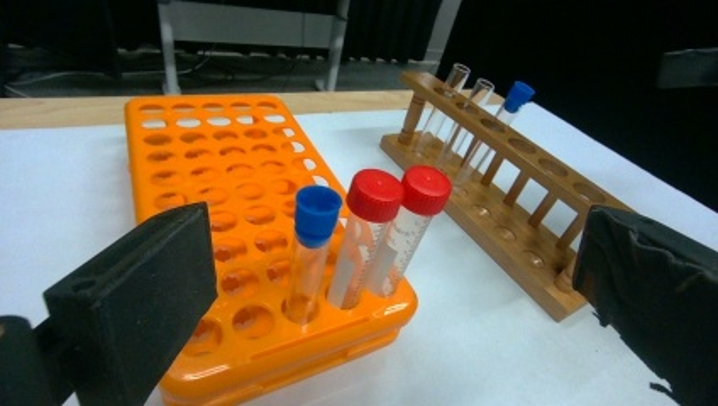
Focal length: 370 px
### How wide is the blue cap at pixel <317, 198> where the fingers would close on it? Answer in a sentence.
I'd say 14 millimetres.

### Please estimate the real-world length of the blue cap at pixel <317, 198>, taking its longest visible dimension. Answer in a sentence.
It's about 22 millimetres long.

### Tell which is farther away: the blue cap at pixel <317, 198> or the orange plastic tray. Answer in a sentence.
The farther one is the orange plastic tray.

